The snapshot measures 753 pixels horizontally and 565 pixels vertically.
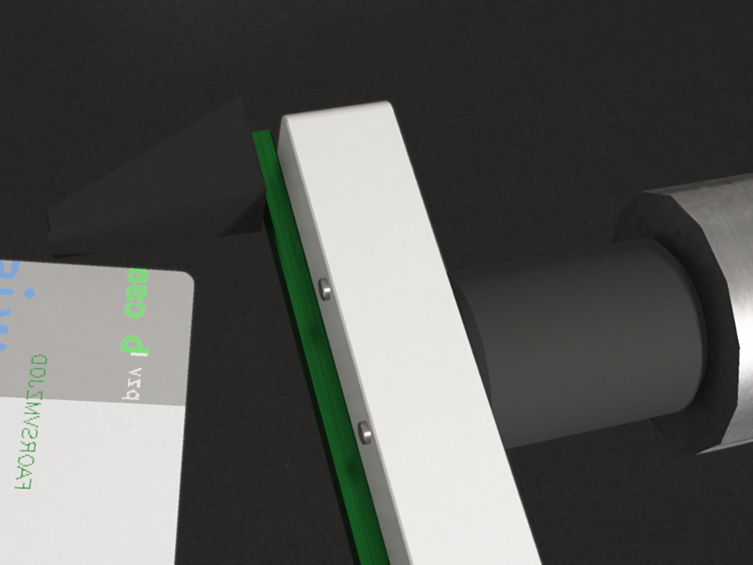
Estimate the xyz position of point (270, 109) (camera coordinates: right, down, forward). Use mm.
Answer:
(-126, -205, 1499)

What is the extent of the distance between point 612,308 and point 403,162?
57 millimetres

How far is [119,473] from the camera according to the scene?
0.876 feet

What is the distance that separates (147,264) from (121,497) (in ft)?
3.767

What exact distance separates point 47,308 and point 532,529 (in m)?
1.014

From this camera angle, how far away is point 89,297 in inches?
11.20

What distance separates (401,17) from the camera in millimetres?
1569

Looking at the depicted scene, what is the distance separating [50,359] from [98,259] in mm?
1146

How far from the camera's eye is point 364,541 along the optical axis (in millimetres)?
264

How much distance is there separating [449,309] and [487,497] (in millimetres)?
42

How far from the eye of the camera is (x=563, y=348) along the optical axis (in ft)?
0.900

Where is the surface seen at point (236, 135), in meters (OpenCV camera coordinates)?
(-0.033, -0.035, 0.299)

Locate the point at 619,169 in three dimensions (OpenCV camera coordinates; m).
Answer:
(0.279, -0.129, 1.454)

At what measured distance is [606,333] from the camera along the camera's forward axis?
0.909ft

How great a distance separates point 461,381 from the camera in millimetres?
265

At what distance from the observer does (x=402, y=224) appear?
28.0 centimetres

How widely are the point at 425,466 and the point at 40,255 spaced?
1.209m

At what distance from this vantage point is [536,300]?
0.909ft
